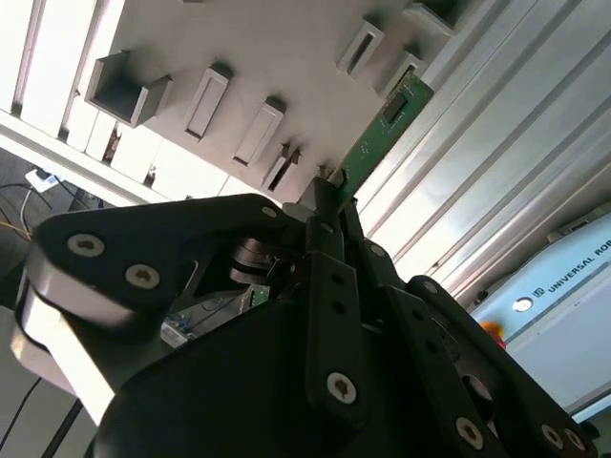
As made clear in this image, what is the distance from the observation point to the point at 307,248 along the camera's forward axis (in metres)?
0.115

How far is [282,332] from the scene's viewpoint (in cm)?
8.1

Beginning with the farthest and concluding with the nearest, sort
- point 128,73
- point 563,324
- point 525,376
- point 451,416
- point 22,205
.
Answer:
point 22,205, point 563,324, point 128,73, point 525,376, point 451,416

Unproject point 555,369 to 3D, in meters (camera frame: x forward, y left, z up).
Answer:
(0.407, -0.273, -0.156)

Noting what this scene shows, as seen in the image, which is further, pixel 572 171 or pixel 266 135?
pixel 572 171

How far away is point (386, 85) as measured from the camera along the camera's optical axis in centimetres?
26.6

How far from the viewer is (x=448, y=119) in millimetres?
303

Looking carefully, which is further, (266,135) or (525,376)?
(266,135)

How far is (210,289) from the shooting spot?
0.108 meters

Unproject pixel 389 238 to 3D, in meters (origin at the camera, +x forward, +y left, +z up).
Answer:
(0.365, -0.083, -0.012)

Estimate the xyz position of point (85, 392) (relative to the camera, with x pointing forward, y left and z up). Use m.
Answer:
(0.069, 0.041, -0.031)

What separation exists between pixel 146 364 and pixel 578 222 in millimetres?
374

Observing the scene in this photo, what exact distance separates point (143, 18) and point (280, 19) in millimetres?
98

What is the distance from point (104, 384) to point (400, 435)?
5.4 cm

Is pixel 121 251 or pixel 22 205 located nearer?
pixel 121 251

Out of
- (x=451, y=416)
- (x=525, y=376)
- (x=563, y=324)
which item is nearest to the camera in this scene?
(x=451, y=416)

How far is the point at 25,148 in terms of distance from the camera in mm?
331

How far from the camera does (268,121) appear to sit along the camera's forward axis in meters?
0.294

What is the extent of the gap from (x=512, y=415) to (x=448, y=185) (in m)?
0.269

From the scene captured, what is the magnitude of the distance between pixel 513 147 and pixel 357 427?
316mm

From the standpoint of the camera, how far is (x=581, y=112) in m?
0.295

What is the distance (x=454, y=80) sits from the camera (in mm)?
287

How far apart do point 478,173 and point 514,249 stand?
9.5cm
